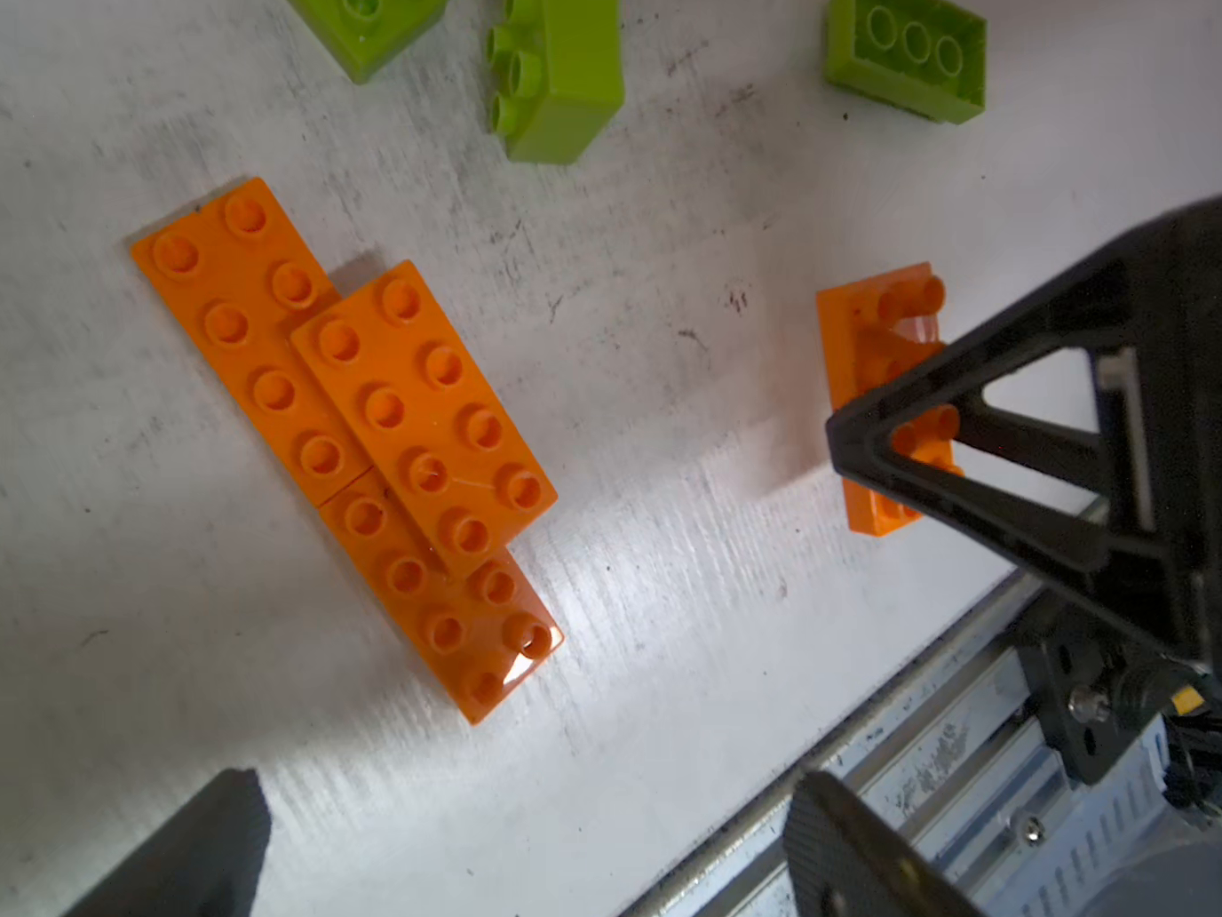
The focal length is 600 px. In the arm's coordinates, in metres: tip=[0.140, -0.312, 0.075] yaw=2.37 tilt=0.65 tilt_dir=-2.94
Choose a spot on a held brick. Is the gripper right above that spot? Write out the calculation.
Held brick: pixel (878, 350)
Going straight down, the gripper lands at: (432, 689)
Gap right in the image ≈ 0.123 m
Gap up in the image ≈ 0.086 m
Image right, in the arm's axes = (cos(yaw), sin(yaw)) = (cos(2.37), sin(2.37)) = (-0.717, 0.697)
Image up, in the arm's axes = (-sin(yaw), cos(yaw)) = (-0.697, -0.717)
Move = gap right × image right + gap up × image up = 0.123 × (-0.717, 0.697) + 0.086 × (-0.697, -0.717) = (-0.148, 0.024) m
New position = tip + move = (0.140, -0.312) + (-0.148, 0.024) = (-0.008, -0.288) m
Length of the move = √((-0.148)² + 0.024²) = 0.150 m
Lined up (within 0.02 m)? 0.150 ≥ 0.02, so no
